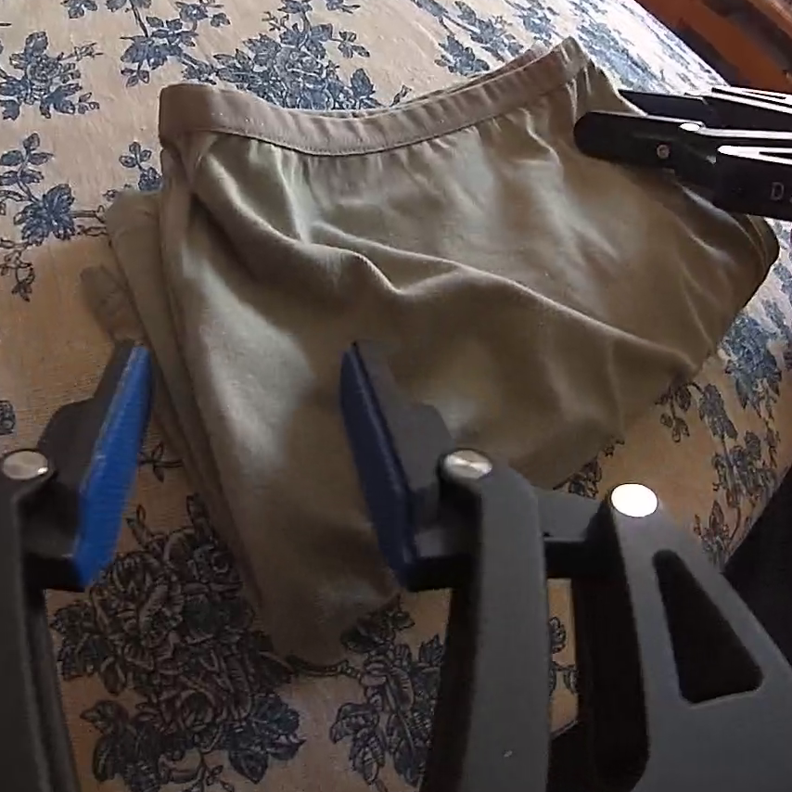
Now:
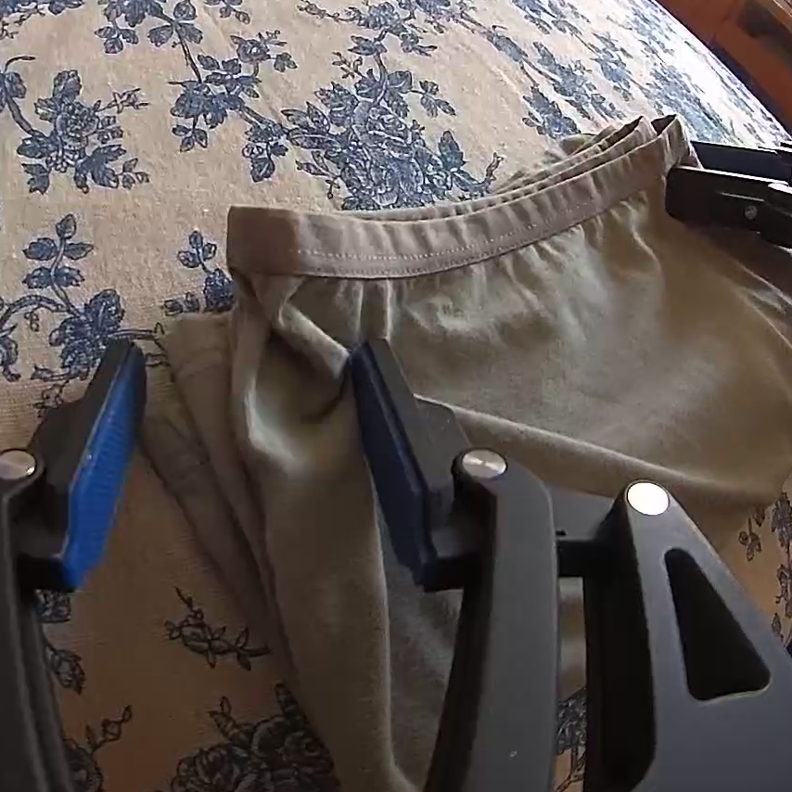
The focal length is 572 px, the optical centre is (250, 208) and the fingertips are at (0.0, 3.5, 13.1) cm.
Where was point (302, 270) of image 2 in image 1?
[216, 127]
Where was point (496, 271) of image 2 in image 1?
[392, 161]
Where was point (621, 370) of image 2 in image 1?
[520, 238]
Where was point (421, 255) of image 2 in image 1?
[321, 139]
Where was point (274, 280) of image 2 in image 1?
[194, 138]
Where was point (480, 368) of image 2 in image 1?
[377, 233]
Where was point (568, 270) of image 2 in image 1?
[458, 159]
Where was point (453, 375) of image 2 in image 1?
[348, 235]
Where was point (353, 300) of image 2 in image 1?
[263, 159]
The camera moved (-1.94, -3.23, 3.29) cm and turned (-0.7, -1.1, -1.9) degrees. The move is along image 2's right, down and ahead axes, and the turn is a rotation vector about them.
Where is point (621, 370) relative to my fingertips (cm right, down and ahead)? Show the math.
In image 1: (520, 238)
Lens distortion: too large to triangulate
Depth by eye ≈ 12.9 cm
Right of the camera ≈ 10.3 cm
Down from the camera ≈ 4.5 cm
From the fingertips = (right, down, depth) - fingertips = (10.3, 4.5, 12.9) - (0.0, 3.5, 13.1) = (10.3, 1.0, -0.2) cm
Between the fingers? no
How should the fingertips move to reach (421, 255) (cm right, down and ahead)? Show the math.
In image 1: (321, 139)
Lens distortion: small
Corrected for the turn = (321, 139) rotated by (0.7, 1.1, 1.9) degrees = (335, 134)
Parallax in y = 134 - 255 = -121 px
Pixels from centre = 134 - 208 = -74 px
Depth = (focal length × move down - pixels from centre × move ahead) / parallax = (572 × (-3.23) - (-74) × 3.29) / (-121) = (-1847.56 - (-243.46)) / (-121) = -1604.1 / (-121) = 13.3 cm
Right of the camera = (x - centre x) × depth / focal length = (421 - 250) × 13.3 / 572 = 4.0 cm
Down from the camera = (y - centre y) × depth / focal length = (255 - 208) × 13.3 / 572 = 1.1 cm
From the fingertips = (right, down, depth) - fingertips = (4.0, 1.1, 13.3) - (0.0, 3.5, 13.1) = (4.0, -2.4, 0.2) cm
Between the fingers? no
